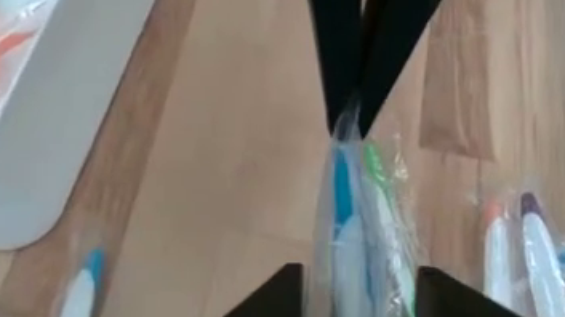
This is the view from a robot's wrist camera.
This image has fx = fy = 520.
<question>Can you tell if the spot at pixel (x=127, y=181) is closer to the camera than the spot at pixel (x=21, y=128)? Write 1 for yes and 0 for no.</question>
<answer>0</answer>
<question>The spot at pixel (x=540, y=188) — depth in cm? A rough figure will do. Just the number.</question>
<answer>25</answer>
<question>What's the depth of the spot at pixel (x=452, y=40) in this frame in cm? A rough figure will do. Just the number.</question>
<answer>29</answer>
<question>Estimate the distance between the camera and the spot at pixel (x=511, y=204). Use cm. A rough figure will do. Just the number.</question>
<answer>25</answer>
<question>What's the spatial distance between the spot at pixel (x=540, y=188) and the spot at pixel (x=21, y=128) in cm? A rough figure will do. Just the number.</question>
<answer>23</answer>
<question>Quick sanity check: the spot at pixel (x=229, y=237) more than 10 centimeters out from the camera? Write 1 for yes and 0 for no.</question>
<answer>1</answer>
